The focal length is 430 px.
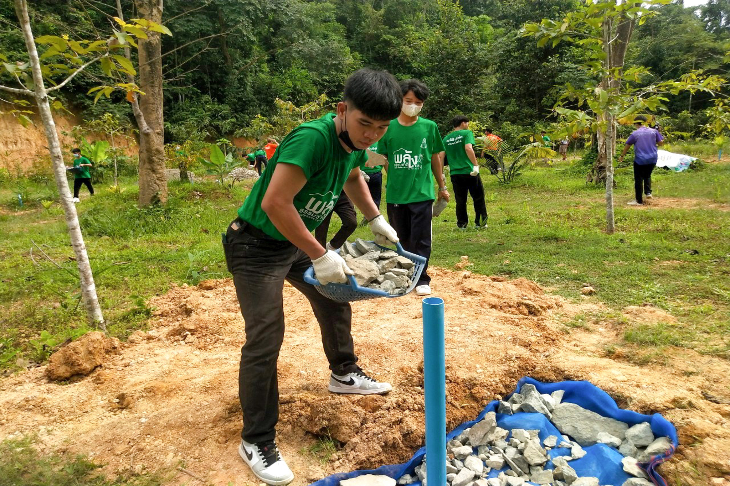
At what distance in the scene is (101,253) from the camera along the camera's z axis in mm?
5602

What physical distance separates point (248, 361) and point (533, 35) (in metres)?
5.11

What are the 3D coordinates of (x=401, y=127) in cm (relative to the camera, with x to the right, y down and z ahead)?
(32, -103, 386)

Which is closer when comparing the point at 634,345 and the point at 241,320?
the point at 634,345

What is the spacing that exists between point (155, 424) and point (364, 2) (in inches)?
1634

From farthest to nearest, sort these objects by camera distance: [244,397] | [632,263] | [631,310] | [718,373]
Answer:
[632,263], [631,310], [718,373], [244,397]

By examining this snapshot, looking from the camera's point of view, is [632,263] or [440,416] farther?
[632,263]

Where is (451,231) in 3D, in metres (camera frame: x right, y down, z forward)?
(1.25, -0.17, 6.28)

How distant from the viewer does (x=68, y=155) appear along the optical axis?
15.7 metres

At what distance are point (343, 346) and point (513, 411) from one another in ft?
3.15

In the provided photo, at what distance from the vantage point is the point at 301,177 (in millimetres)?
1706

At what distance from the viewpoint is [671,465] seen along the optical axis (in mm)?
1781

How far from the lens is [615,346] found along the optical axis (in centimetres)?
278

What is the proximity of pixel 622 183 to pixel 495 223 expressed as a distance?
5083 millimetres

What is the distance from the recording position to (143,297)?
411 centimetres

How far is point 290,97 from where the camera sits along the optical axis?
82.6ft

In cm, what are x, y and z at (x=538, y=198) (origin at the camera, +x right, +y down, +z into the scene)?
(353, -90, 878)

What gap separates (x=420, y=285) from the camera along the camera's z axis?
388cm

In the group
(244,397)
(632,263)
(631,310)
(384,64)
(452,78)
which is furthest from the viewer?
(384,64)

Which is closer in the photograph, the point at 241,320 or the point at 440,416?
the point at 440,416

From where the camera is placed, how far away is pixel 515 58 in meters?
21.8

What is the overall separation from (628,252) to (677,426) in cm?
311

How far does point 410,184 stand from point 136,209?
18.4ft
